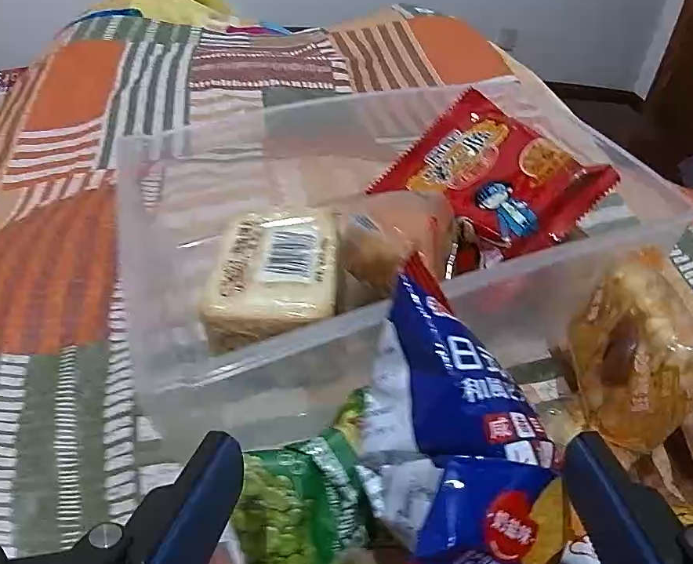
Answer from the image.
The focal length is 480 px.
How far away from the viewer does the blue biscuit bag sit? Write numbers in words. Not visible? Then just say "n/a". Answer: eleven centimetres
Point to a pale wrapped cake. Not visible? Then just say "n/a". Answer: (272, 274)
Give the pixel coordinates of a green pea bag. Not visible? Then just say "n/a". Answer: (295, 509)
